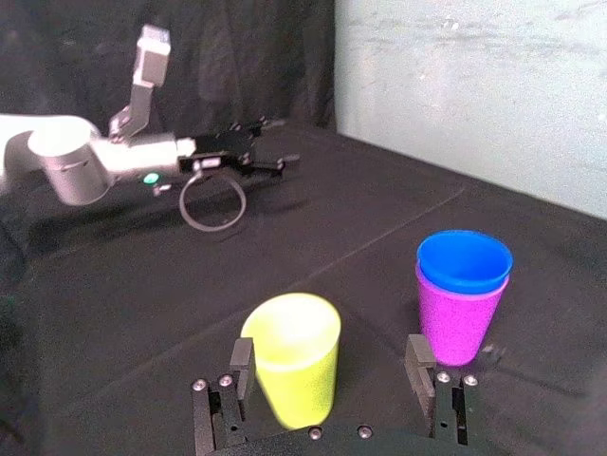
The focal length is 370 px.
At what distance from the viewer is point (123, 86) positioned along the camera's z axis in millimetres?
773

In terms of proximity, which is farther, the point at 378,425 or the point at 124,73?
the point at 124,73

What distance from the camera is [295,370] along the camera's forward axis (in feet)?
0.71

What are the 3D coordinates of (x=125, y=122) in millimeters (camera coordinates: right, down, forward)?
(-199, -123, 407)

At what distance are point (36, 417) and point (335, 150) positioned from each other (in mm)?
604

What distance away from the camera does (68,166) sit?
0.41 metres

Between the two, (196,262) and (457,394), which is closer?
(457,394)

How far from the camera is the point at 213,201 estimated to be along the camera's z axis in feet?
1.95

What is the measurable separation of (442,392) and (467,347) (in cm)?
15.6

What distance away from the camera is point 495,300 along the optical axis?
259 millimetres

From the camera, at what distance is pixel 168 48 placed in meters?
0.36

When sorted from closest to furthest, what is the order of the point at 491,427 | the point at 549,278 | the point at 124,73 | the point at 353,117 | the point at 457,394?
the point at 457,394 < the point at 491,427 < the point at 549,278 < the point at 124,73 < the point at 353,117

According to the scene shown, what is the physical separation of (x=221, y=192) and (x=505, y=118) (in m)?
0.60

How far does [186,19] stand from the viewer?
2.557ft

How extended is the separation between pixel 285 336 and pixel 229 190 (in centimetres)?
39.9

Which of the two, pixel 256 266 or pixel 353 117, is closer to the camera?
pixel 256 266

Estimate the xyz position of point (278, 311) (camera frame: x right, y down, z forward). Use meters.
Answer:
(-0.021, 0.055, 0.267)

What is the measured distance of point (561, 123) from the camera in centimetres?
69.3

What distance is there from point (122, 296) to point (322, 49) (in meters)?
0.85

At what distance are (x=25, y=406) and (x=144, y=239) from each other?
248 millimetres

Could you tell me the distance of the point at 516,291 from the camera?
0.36 m

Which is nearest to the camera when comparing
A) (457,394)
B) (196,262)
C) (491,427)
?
(457,394)

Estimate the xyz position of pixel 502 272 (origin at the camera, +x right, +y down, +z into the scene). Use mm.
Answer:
(138, 27, 264)
